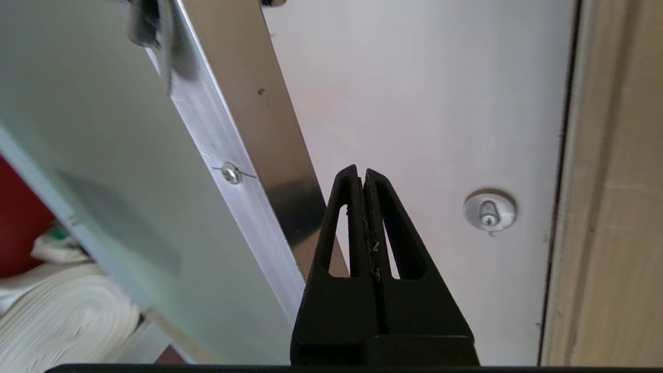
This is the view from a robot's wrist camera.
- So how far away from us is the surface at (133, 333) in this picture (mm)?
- 673 mm.
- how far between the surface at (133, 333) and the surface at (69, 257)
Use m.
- 0.197 m.
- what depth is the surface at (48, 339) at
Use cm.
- 57.0 cm.
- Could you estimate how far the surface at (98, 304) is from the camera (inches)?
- 24.8 in.
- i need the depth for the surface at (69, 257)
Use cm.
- 59.5 cm.
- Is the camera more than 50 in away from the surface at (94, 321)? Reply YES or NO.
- NO.
